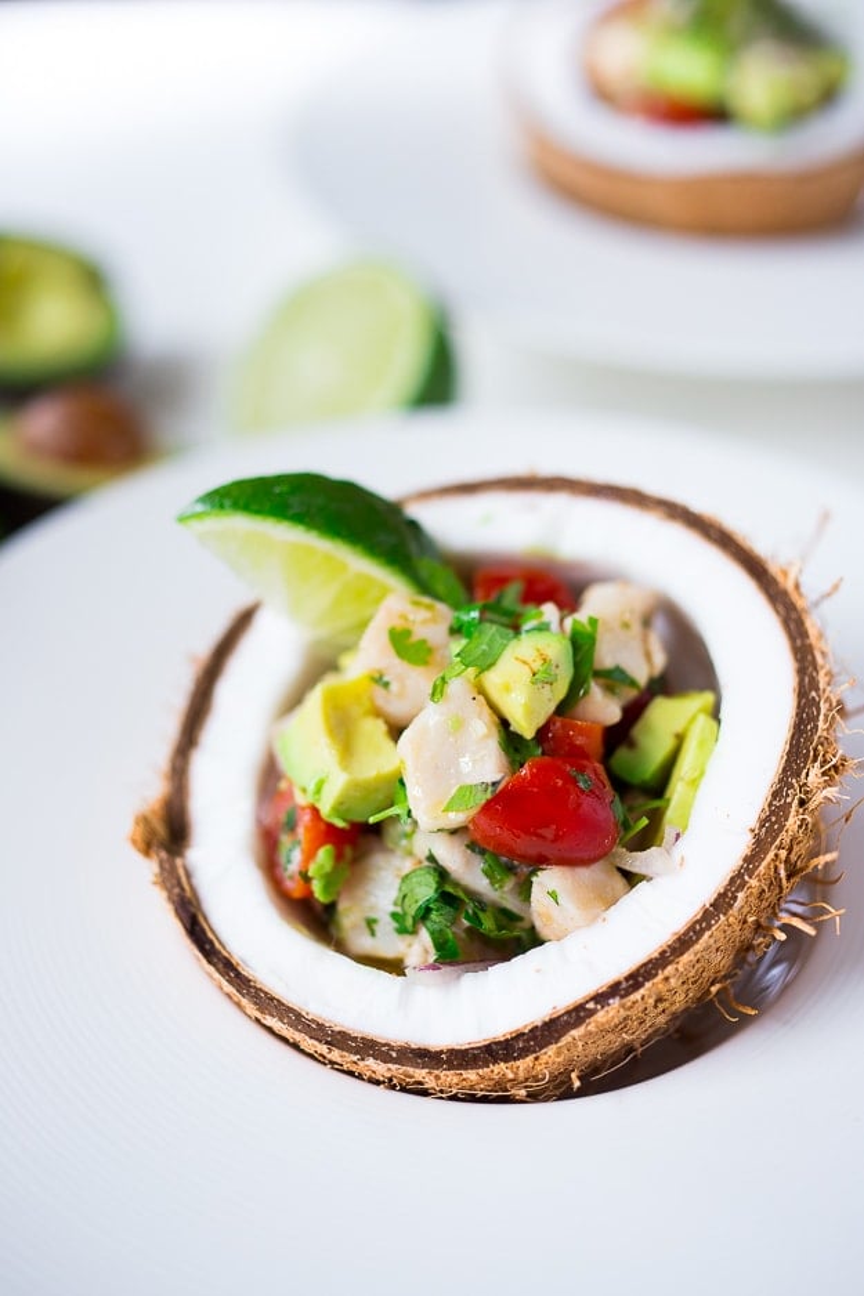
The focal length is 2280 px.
| grip width for the white fish chunk at (449,753) (cm) | 1.7 |
| gripper opening for the lime wedge at (320,550) (cm) | 2.4 |
| estimated width of the diced avocado cube at (339,750) (cm) | 1.8 |
| width (the red tomato piece at (550,813)) (cm) | 2.2 |
| depth to the brown coconut outer shell at (613,1002) (cm) | 32.6 |
| camera range to the lime wedge at (320,550) (cm) | 36.5 |
| width (the brown coconut outer shell at (613,1002)) (cm) | 9.6 |
